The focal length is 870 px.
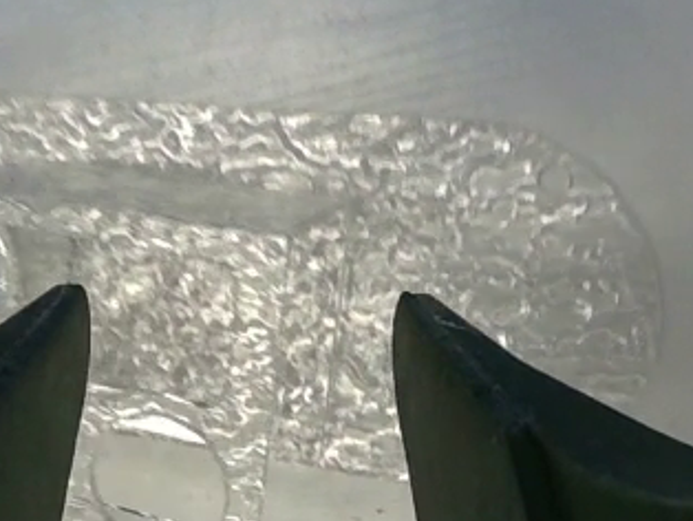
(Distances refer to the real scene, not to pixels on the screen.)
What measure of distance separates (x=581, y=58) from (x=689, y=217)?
0.184 feet

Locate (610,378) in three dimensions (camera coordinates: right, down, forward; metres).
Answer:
(0.079, 0.035, 0.276)

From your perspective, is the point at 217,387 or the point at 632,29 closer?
the point at 632,29

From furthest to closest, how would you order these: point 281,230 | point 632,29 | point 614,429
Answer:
1. point 281,230
2. point 632,29
3. point 614,429

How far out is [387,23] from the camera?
27.2cm

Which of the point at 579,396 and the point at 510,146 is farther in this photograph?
the point at 510,146

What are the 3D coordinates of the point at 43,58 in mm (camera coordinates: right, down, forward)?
(-107, -72, 295)

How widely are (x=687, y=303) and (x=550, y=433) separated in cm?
19.7

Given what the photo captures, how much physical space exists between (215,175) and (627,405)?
0.486 feet

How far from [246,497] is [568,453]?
239 mm

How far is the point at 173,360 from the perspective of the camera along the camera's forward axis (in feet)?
0.982

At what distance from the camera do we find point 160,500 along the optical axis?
1.021 feet

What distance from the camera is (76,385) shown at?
138 mm

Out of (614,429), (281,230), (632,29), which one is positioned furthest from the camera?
(281,230)

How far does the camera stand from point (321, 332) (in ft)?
0.954

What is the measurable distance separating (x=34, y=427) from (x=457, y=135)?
188 millimetres

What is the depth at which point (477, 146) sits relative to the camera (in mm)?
272

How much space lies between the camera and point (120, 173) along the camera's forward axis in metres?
0.294

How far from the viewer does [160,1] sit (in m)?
0.284

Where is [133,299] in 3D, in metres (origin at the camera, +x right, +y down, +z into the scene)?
(-0.073, 0.013, 0.295)

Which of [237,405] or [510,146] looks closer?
[510,146]

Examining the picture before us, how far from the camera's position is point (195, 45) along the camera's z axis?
0.284 metres

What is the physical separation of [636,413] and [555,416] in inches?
7.74
